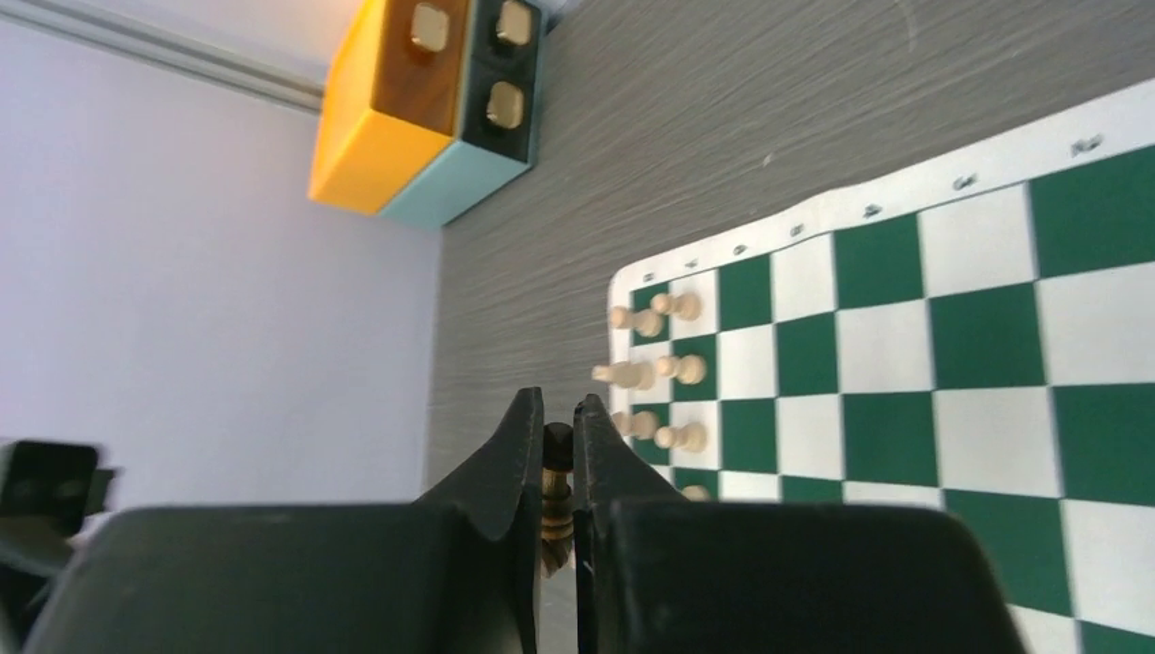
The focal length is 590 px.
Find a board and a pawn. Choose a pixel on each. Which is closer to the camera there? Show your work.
Board: at (920, 334), depth ~ 23.6 cm
Pawn: at (672, 305), depth ~ 33.1 cm
Compare the depths: 23.6 < 33.1
Closer to the camera: board
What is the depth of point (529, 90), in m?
0.53
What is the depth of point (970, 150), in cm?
22.8
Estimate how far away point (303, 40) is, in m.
0.61
